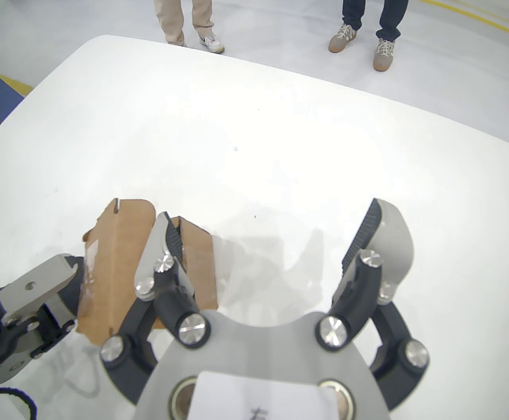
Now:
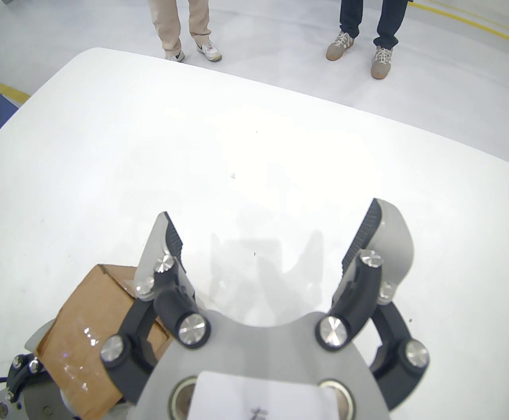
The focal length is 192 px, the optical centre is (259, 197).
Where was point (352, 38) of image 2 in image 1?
[354, 30]
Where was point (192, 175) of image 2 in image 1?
[197, 148]
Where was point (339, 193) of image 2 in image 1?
[335, 163]
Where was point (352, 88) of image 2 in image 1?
[354, 80]
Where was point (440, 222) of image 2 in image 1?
[429, 190]
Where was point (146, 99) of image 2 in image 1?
[153, 81]
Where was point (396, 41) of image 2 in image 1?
[398, 33]
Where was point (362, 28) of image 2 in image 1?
[364, 20]
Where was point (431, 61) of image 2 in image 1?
[433, 54]
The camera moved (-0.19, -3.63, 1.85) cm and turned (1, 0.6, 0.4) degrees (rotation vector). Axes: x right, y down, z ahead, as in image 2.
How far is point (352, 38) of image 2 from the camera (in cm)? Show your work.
Match in image 1: (354, 30)
Lens distortion: too large to triangulate
Estimated depth ≈ 128.6 cm
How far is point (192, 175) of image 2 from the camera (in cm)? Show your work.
Match in image 1: (197, 148)
Lens distortion: small
Without the rotation = (197, 148) rotated by (-1, -0.6, -0.4) degrees = (195, 152)
Disparity in y = 152 - 175 = -23 px
Pixels from centre = 152 - 197 = -45 px
Depth = (focal length × move down - pixels from centre × move ahead) / disparity = (192 × (-3.63) - (-45) × 1.85) / (-23) = (-696.96 - (-83.25)) / (-23) = -613.71 / (-23) = 26.7 cm
